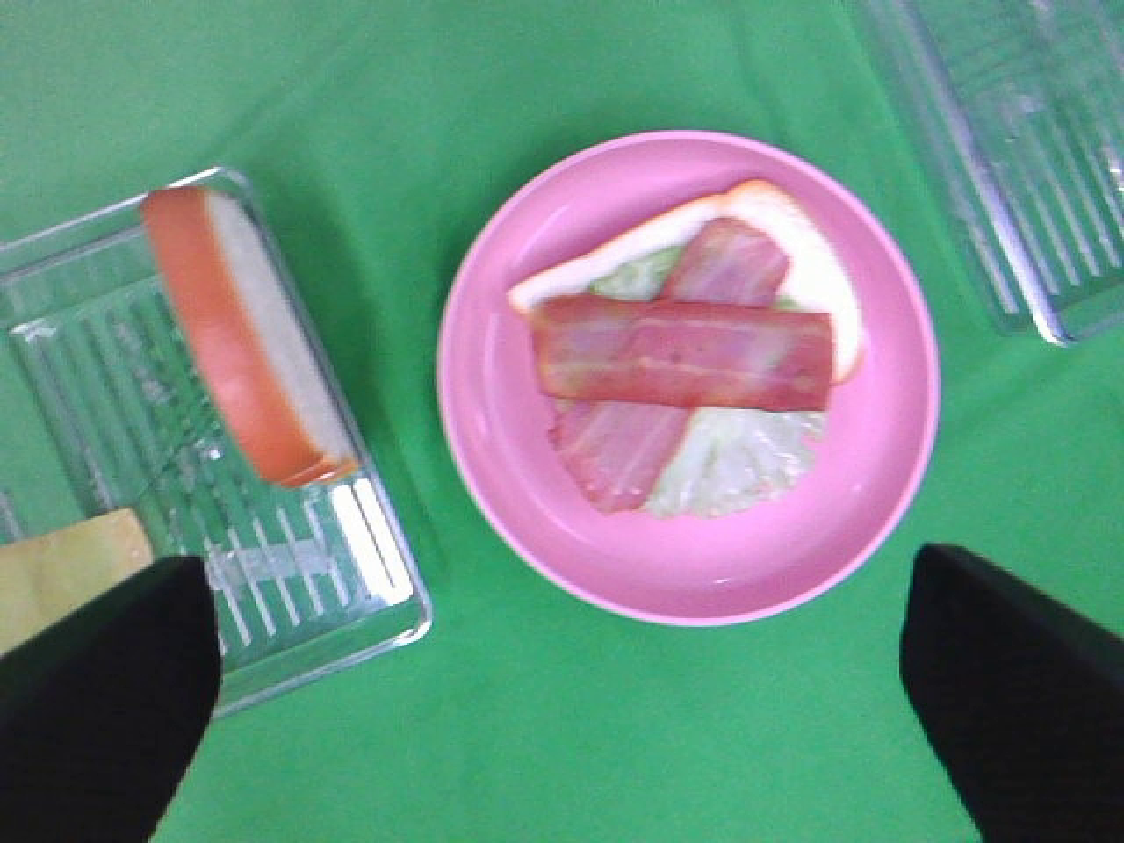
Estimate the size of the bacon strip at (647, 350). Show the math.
Actual span ≈ 12.4 cm
Opposite edges: (534, 343), (832, 364)
Span in the image = √((832 − 534)² + (364 − 343)²) = 299 px
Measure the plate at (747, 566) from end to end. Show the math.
Actual span ≈ 21.0 cm
Opposite edges: (438, 377), (938, 377)
Span in the image = 938 − 438 = 500 px
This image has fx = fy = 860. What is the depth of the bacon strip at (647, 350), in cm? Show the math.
Depth = focal length × actual span ÷ span in the image = 860 × 12.4 ÷ 299 = 35.7 cm
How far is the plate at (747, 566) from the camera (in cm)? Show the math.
Depth = focal length × actual span ÷ span in the image = 860 × 21.0 ÷ 500 = 36.1 cm
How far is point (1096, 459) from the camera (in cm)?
40.4
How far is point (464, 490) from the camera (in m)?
0.38
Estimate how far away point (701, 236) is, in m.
0.36
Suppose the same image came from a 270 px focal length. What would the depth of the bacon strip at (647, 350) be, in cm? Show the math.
Depth = focal length × actual span ÷ span in the image = 270 × 12.4 ÷ 299 = 11.2 cm
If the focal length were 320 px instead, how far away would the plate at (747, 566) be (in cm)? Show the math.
Depth = focal length × actual span ÷ span in the image = 320 × 21.0 ÷ 500 = 13.4 cm
